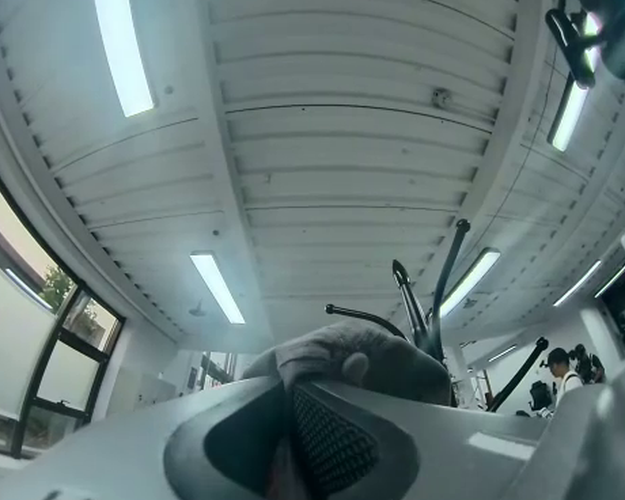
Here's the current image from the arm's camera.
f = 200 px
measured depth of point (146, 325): 2.39 meters.
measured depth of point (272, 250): 1.91 meters.
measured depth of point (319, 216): 1.68 meters.
